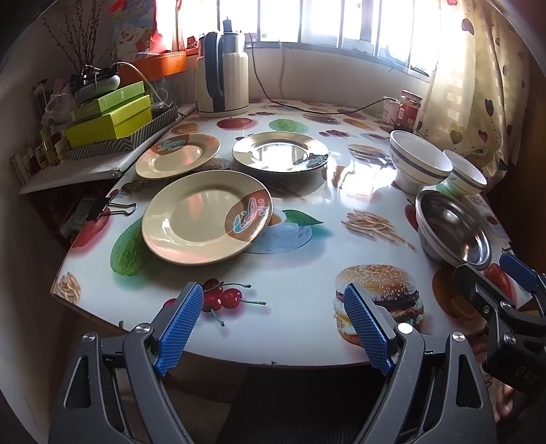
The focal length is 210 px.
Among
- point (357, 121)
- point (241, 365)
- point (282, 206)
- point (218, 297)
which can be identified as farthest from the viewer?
point (357, 121)

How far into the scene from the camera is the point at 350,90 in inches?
23.44

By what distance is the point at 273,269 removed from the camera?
184mm

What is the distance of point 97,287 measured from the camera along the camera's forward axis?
157 millimetres

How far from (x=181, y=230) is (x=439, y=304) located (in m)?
0.282

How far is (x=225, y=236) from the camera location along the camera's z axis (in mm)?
204

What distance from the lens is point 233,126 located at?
0.424 metres

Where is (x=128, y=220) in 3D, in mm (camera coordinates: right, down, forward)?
(-184, -11, 224)

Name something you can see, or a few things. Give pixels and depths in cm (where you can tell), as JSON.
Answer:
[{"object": "small white bowl", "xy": [465, 178]}, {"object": "large white bowl", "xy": [418, 164], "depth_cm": 21.4}, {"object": "back-centre plate", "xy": [281, 151], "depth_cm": 32.5}, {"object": "kettle", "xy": [224, 73], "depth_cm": 39.7}, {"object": "steel bowl", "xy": [452, 232]}]

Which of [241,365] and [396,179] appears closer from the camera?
[241,365]

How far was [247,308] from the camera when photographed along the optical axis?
159mm

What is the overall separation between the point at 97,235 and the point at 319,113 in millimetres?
592

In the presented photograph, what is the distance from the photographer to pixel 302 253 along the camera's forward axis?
19.7cm

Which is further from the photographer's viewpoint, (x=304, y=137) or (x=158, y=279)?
(x=304, y=137)

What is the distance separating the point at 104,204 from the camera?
244 millimetres

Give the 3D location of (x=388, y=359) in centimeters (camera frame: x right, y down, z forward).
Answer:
(4.2, 4.7, 5.7)

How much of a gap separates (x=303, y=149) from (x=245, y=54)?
0.350 m

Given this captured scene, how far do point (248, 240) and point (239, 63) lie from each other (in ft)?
1.549
